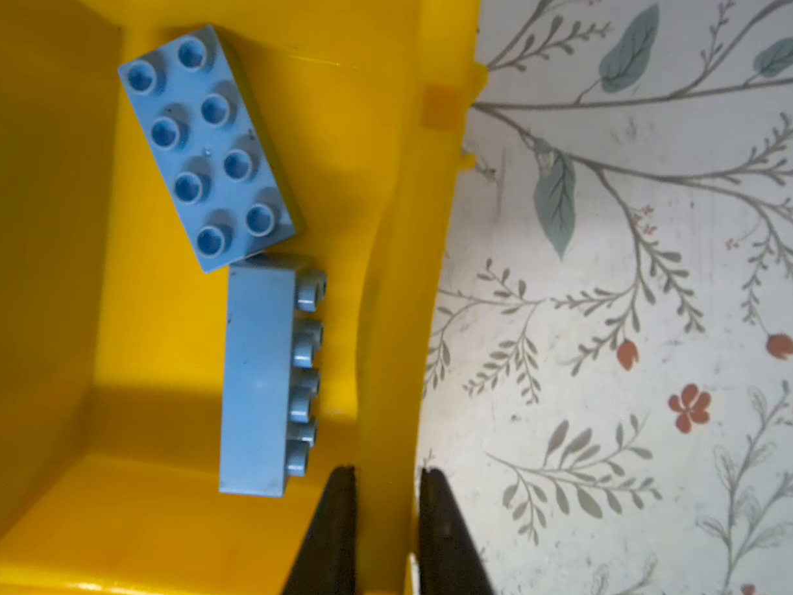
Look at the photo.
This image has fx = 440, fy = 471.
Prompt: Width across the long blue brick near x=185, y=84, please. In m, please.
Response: To fit around the long blue brick near x=185, y=84, the fingers should spread 0.034 meters.

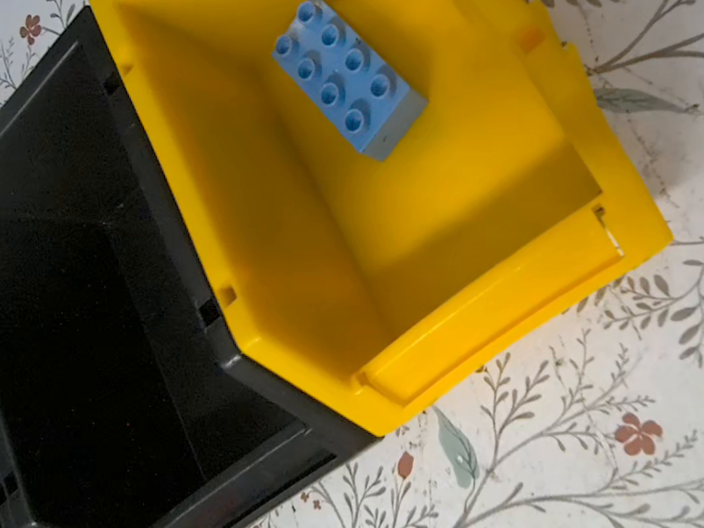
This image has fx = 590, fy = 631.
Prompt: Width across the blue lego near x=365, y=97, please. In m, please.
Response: To fit around the blue lego near x=365, y=97, the fingers should spread 0.031 meters.

